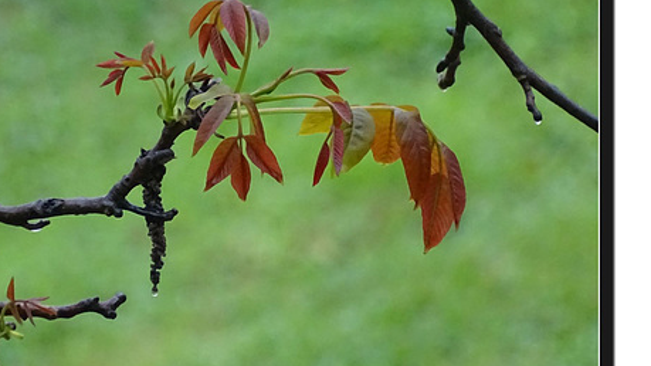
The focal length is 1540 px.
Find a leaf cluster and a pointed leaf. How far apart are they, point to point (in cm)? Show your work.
Leaf cluster: pixel (319, 112), depth ≈ 68.5 cm
Pointed leaf: pixel (414, 152), depth ≈ 66.8 cm
Difference in the image plane ≈ 4.4 cm
Depth difference = 68.5 - 66.8 = 1.7 cm
Straight-line distance = √(difference in the image plane² + depth difference²) = √(4.4² + 1.7²) = 4.7 cm
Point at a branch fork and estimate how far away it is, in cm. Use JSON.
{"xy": [501, 51], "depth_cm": 72.8}
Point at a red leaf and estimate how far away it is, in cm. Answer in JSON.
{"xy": [441, 196], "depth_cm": 68.0}
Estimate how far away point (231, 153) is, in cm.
65.0
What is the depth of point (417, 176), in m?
0.671
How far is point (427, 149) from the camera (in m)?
0.670
